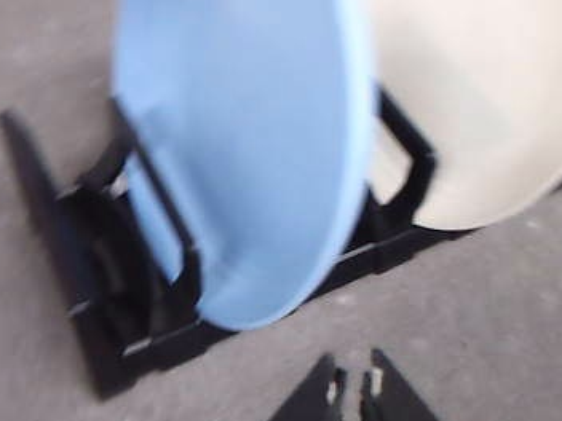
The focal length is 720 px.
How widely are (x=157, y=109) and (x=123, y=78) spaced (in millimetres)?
23

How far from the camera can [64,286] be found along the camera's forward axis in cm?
30.2

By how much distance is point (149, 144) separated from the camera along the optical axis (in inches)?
15.53

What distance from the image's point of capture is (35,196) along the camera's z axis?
0.330 metres

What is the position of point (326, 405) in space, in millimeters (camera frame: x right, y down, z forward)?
(7, 28, 105)

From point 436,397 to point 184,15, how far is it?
0.232 m

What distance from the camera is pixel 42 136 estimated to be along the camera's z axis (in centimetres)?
45.9

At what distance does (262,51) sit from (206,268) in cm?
11.0

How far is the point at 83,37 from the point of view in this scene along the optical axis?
51.8 centimetres

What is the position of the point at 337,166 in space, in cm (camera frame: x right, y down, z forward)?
(2.2, -1.7, 28.3)

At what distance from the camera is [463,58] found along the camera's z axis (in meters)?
0.386

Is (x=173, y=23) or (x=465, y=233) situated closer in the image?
(x=173, y=23)

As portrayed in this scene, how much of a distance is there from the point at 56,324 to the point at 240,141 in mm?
132

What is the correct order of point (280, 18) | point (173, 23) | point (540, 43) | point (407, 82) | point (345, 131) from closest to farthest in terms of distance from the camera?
1. point (345, 131)
2. point (280, 18)
3. point (540, 43)
4. point (173, 23)
5. point (407, 82)

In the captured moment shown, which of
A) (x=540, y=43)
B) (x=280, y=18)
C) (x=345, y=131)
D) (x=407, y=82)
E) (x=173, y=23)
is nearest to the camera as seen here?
(x=345, y=131)

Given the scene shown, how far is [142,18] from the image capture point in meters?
0.388

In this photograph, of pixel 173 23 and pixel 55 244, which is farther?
pixel 173 23

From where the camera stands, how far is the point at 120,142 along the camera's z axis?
38.5cm

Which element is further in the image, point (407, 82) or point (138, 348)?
point (407, 82)

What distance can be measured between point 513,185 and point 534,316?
0.267 ft

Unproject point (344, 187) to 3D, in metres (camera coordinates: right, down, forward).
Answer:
(0.023, -0.008, 0.263)

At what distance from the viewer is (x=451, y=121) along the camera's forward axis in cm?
39.3

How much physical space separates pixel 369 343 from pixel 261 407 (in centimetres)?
6.5
